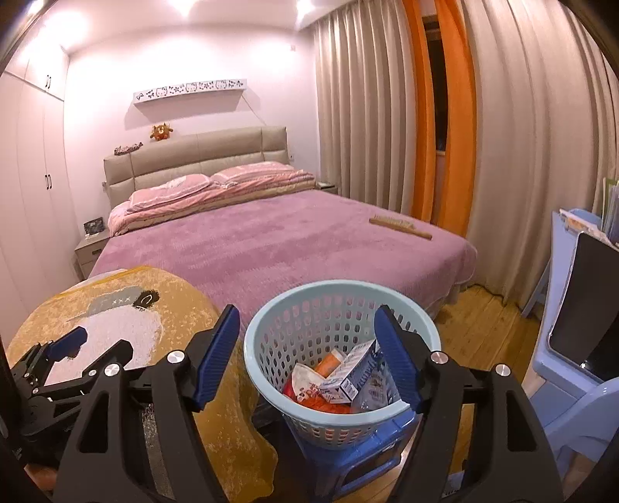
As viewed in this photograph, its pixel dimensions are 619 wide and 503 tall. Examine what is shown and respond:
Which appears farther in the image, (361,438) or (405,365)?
(361,438)

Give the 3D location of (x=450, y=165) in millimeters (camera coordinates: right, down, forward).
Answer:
(1019, -620, 1428)

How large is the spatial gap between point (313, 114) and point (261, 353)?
2928 mm

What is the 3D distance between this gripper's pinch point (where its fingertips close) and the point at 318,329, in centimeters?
33.6

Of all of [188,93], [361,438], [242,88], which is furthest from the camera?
[242,88]

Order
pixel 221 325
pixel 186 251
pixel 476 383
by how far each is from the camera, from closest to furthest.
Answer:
pixel 476 383, pixel 221 325, pixel 186 251

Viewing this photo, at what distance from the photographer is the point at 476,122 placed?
46.58 inches

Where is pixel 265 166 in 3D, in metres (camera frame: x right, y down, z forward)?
(-0.378, -0.724, 1.922)

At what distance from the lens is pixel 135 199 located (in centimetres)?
140.4

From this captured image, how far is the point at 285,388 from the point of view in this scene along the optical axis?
37.5 cm

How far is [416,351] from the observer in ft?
0.262

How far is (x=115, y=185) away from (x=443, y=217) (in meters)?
2.813

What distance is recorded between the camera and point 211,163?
2025 millimetres

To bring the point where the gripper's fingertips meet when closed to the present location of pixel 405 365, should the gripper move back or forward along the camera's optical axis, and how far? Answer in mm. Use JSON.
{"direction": "back", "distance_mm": 51}

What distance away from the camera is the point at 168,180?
1816 mm

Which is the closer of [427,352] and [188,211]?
[427,352]

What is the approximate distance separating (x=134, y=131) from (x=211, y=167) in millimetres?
953

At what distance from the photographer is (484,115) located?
41.15 inches

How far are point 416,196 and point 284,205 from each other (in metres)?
1.075

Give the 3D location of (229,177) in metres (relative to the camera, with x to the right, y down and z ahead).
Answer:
(-0.621, -0.579, 1.719)

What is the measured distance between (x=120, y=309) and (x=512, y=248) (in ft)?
6.286

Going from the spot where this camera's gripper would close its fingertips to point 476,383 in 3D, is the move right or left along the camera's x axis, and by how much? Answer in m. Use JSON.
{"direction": "right", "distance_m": 0.060}

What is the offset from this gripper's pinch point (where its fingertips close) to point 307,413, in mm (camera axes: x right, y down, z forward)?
(-3, 128, 72)

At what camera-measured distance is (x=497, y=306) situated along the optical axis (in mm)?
1248

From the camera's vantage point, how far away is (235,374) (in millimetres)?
258

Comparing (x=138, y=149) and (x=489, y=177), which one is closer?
(x=489, y=177)

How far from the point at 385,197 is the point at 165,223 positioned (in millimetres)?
1846
